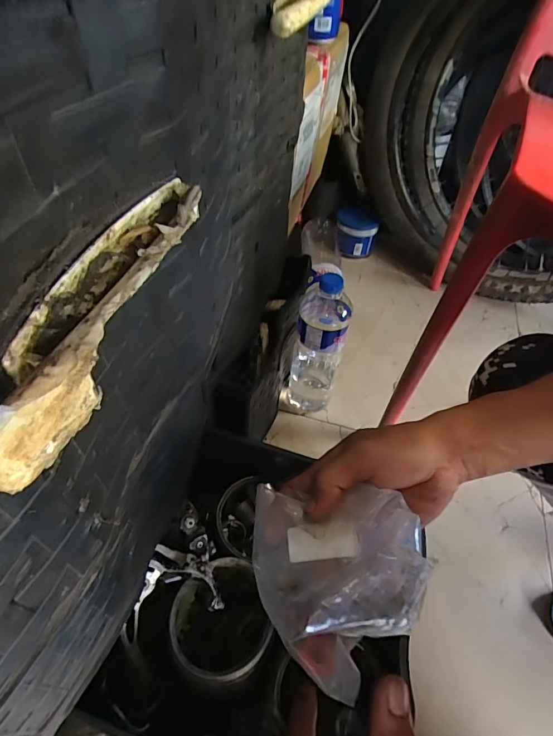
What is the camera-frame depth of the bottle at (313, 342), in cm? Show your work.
Edge pixels: (336, 272), (301, 414)
Real size across the line of sight ≈ 23.2 cm
Size in the image = √((336 - 301)² + (414 - 272)²) = 146 px
Focal length ≈ 420 px
Depth = focal length × real size / size in the image = 420 × 23.2 / 146 = 66.7 cm
